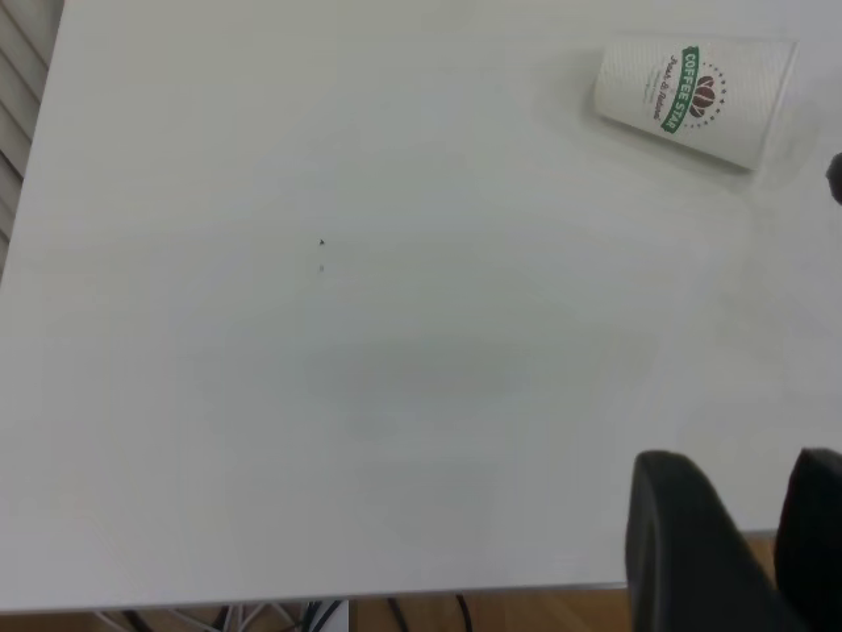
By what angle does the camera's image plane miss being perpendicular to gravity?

about 27°

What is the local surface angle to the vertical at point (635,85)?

about 4°

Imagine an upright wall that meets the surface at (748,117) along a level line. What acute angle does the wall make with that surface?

about 29°

